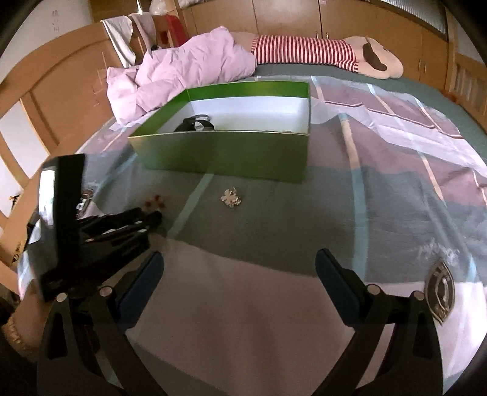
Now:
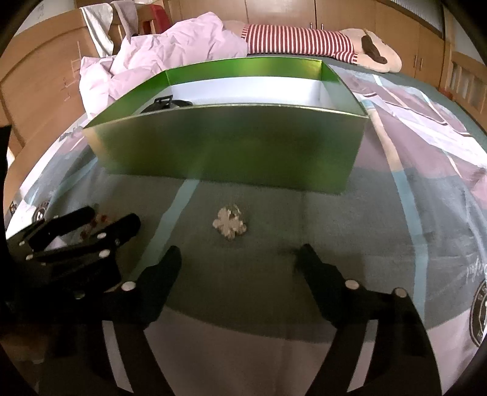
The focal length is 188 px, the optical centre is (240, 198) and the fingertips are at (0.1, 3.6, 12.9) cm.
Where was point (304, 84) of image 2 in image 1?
[295, 101]
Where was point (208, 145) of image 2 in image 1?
[219, 154]
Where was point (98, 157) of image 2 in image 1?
[136, 158]
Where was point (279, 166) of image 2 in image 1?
[261, 166]
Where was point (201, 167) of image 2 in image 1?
[215, 167]
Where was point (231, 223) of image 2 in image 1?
[231, 197]
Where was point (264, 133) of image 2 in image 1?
[252, 148]
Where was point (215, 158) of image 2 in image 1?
[223, 161]
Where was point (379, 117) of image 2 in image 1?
[349, 127]
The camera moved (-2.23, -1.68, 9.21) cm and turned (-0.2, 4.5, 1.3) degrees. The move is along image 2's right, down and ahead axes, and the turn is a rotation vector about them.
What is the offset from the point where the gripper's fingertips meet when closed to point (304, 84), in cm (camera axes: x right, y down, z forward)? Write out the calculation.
Same point in image 1: (295, 101)
Lens distortion: too large to triangulate
Estimated depth ≈ 23.8 cm
Right of the camera ≈ 9.9 cm
Down from the camera ≈ -17.6 cm
From the fingertips = (right, down, depth) − fingertips = (9.9, -17.6, 23.8) − (0.1, 3.6, 12.9) = (9.8, -21.2, 10.9) cm
Would the fingertips close on that exact spot? no
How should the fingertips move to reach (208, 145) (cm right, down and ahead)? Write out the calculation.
Same point in image 1: (219, 154)
Lens distortion: small
Corrected for the turn = (219, 154) rotated by (0.2, -4.5, -1.3) degrees = (203, 153)
Disparity in y = 153 − 145 = 8 px, too small to triangulate
Estimated depth ≈ 13.3 cm
Right of the camera ≈ -2.3 cm
Down from the camera ≈ -3.9 cm
From the fingertips = (right, down, depth) − fingertips = (-2.3, -3.9, 13.3) − (0.1, 3.6, 12.9) = (-2.4, -7.5, 0.4) cm
Would the fingertips close on that exact spot? no
